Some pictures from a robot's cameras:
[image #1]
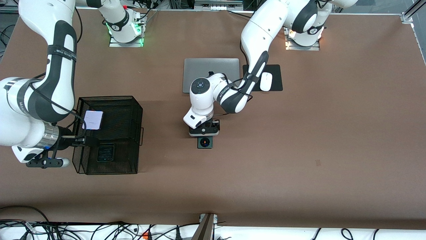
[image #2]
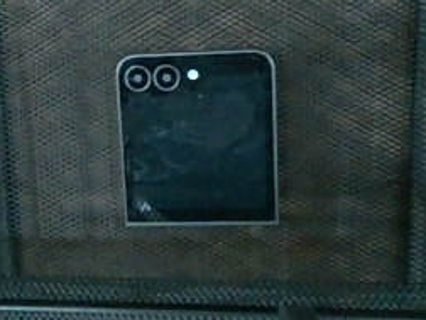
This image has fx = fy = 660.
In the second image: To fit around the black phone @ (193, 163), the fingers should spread 7.1 cm.
